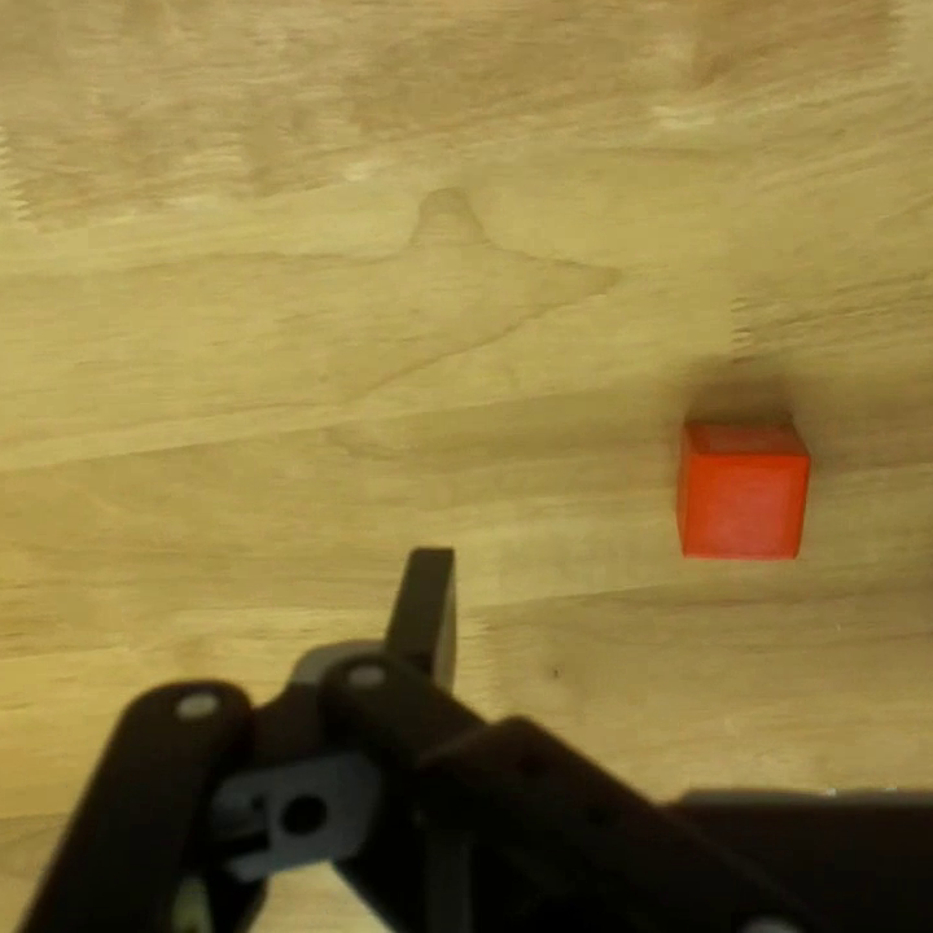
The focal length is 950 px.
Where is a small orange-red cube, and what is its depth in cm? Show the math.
Location: (745, 461)
Edges: (742, 559), (744, 425)
Size in the image = √((744 - 742)² + (559 - 425)²) = 134 px
Real size ≈ 4.3 cm
Depth = focal length × real size / size in the image = 950 × 4.3 / 134 = 30.5 cm
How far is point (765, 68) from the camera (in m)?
0.276
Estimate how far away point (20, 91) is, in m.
0.292
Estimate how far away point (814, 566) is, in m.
0.338
